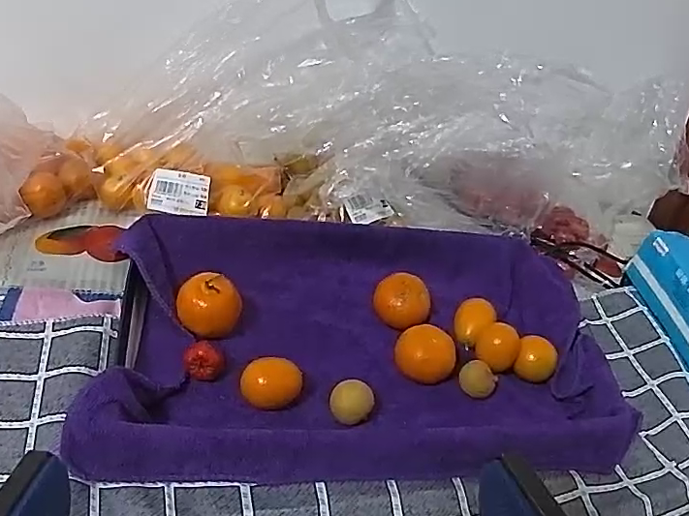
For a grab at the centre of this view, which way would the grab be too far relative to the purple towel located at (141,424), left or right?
right

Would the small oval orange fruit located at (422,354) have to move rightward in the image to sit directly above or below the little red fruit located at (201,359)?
no

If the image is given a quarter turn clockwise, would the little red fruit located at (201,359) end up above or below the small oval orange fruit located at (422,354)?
above

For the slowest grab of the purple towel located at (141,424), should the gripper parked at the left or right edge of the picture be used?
right

